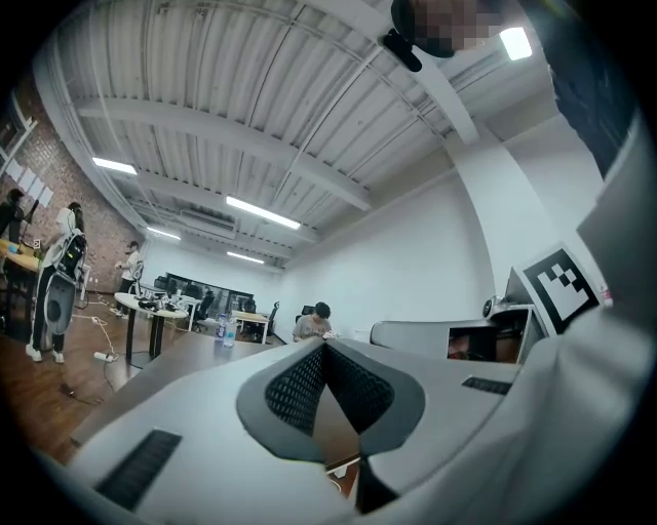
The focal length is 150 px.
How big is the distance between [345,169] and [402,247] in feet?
4.582

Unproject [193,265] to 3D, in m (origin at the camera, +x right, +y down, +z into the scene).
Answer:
(-4.609, 0.133, 4.391)

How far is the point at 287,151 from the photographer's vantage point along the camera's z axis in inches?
66.47

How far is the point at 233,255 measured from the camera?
4735 mm

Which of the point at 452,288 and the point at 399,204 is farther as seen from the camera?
the point at 399,204

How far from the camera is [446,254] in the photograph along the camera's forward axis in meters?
1.408

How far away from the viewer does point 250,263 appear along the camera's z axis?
17.338 ft

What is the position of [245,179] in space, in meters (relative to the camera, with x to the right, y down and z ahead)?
(-1.423, -1.436, 2.363)

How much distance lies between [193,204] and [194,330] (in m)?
3.273

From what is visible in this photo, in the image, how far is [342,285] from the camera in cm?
274.8

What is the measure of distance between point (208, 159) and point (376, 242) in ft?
9.964

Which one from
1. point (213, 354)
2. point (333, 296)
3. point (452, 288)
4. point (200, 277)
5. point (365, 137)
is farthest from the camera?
point (200, 277)

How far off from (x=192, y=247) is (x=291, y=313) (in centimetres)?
400.5

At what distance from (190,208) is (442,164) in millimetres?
5200

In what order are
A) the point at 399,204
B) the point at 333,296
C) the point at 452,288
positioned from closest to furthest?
the point at 452,288, the point at 399,204, the point at 333,296

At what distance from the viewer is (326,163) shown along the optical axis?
6.638 ft

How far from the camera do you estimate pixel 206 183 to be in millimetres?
2387

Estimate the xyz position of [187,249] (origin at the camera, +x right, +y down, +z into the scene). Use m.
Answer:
(-4.904, -0.409, 4.360)

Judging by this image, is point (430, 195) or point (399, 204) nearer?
point (430, 195)

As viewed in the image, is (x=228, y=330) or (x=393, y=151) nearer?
(x=228, y=330)

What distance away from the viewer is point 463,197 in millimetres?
1308

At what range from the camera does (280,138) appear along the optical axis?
1.673 metres

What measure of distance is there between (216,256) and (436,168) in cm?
631.1
